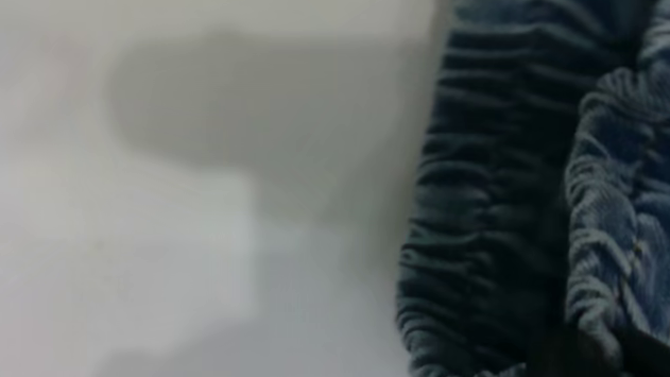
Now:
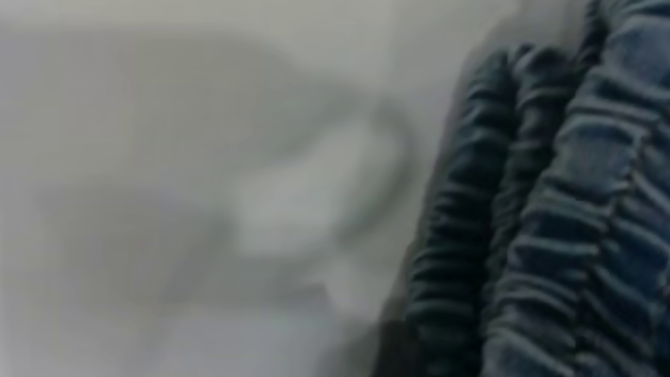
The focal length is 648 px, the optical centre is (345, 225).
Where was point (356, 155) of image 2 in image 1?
out of view
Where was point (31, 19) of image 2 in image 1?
out of view
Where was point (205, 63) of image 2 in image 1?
out of view
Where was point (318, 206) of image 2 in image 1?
out of view
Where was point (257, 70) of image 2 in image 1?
out of view
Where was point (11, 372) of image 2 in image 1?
out of view
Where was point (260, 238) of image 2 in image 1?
out of view
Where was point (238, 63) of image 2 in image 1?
out of view
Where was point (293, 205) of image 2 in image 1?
out of view
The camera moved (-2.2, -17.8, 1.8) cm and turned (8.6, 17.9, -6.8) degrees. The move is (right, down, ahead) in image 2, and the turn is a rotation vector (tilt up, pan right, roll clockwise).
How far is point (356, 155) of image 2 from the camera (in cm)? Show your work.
Match in image 1: out of view, so can't triangulate
Depth by eye: about 14.8 cm
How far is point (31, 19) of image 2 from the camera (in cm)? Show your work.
Match in image 1: out of view, so can't triangulate
Depth by eye: about 11.8 cm
